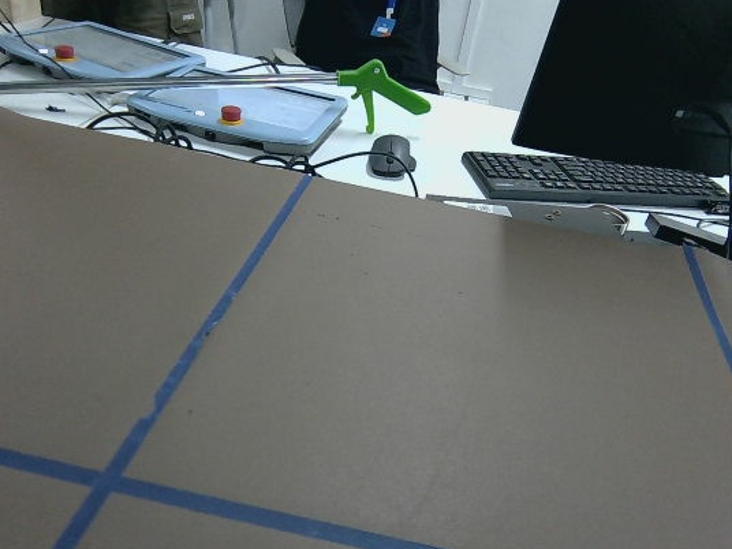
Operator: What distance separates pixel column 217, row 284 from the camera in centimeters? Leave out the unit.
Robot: 49.3
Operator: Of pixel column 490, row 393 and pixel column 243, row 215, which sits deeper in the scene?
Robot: pixel column 243, row 215
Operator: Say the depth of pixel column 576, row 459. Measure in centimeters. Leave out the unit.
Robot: 39.5
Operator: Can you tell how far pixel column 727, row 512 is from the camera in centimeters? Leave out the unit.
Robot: 37.5
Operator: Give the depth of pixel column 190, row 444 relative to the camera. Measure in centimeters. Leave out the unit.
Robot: 36.6
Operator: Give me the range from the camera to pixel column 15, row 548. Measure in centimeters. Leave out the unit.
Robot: 30.5
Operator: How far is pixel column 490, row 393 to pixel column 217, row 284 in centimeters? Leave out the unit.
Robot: 22.2
